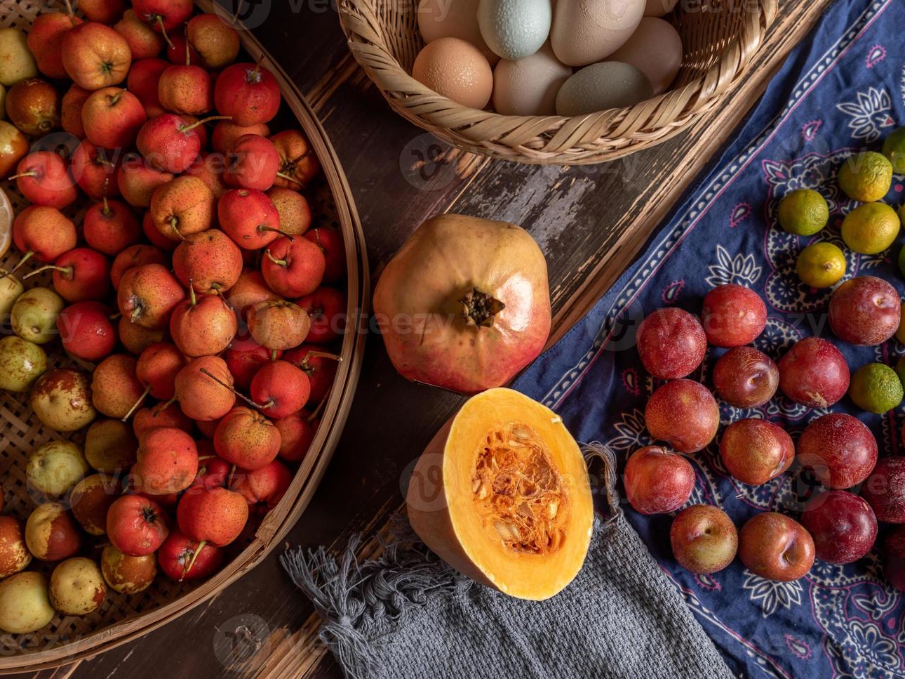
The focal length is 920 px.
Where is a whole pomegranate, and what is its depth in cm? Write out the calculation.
Position in the image: (464, 303)
Endpoints: (402, 373), (525, 231)
Apparent size = √((525 − 402)² + (373 − 231)²) = 188 px
Real size ≈ 9.7 cm
Depth = focal length × real size ÷ apparent size = 920 × 9.7 ÷ 188 = 47.5 cm
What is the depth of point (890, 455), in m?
0.538
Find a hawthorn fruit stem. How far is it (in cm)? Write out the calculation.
Position in the image: (233, 390)
Endpoints: (198, 368), (266, 408)
Apparent size = √((266 − 198)² + (408 − 368)²) = 79 px
Real size ≈ 4.0 cm
Depth = focal length × real size ÷ apparent size = 920 × 4.0 ÷ 79 = 46.6 cm
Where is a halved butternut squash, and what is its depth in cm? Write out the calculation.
Position in the image: (505, 495)
Endpoints: (470, 400), (544, 598)
Apparent size = √((544 − 470)² + (598 − 400)²) = 211 px
Real size ≈ 10.9 cm
Depth = focal length × real size ÷ apparent size = 920 × 10.9 ÷ 211 = 47.5 cm
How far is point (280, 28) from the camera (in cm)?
53.9
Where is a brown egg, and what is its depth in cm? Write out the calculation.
Position in the image: (455, 71)
Endpoints: (420, 50), (490, 93)
Apparent size = √((490 − 420)² + (93 − 50)²) = 82 px
Real size ≈ 4.3 cm
Depth = focal length × real size ÷ apparent size = 920 × 4.3 ÷ 82 = 48.2 cm
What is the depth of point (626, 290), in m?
0.540
